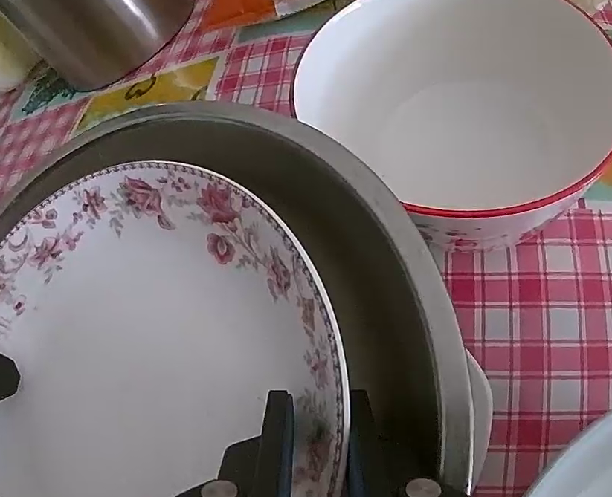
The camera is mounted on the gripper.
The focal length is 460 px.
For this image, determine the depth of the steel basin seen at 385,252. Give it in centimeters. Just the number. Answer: 12
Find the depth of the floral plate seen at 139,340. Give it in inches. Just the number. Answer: 6
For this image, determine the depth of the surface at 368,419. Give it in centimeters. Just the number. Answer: 10
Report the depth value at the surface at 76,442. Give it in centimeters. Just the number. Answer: 15
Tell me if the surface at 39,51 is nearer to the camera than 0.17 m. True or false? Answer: False.
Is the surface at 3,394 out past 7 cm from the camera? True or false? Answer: True.
